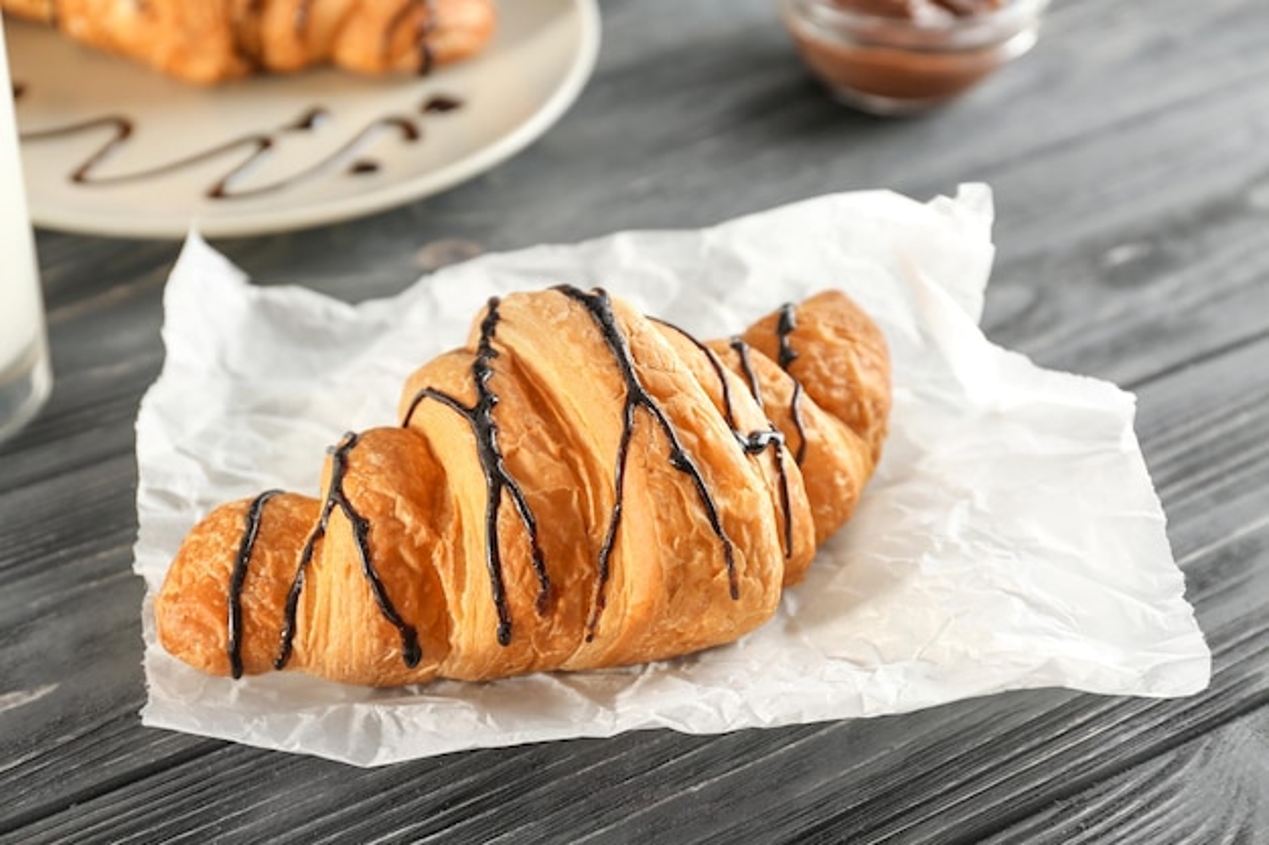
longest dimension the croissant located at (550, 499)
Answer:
14.6 centimeters
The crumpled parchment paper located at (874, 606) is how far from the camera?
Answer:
49.6 centimeters
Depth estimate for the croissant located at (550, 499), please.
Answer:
46.8 centimeters
